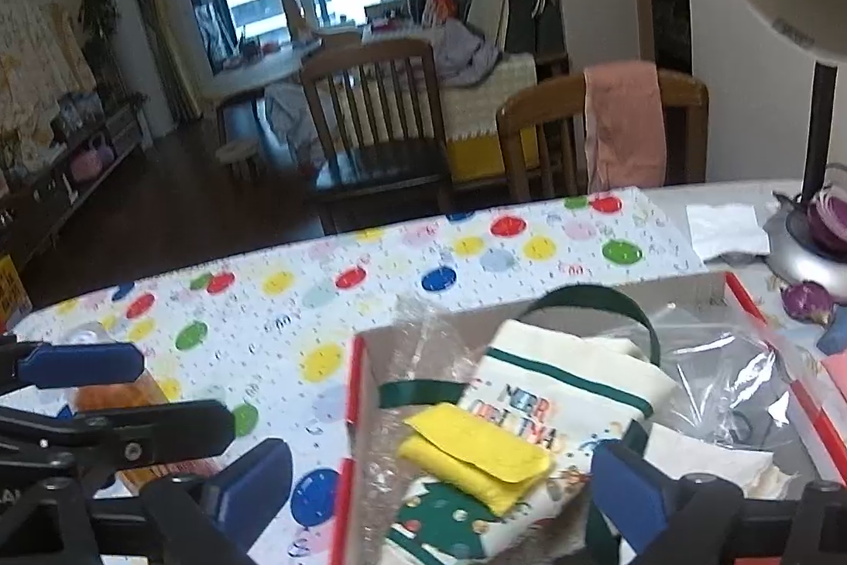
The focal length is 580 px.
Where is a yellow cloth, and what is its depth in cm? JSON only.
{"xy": [454, 444], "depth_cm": 29.4}
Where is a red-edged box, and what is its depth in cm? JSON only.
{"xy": [712, 294], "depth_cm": 38.3}
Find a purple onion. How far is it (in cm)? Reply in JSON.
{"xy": [807, 301], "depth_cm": 45.0}
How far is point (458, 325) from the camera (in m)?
0.391
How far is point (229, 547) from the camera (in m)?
0.075
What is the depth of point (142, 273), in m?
2.354
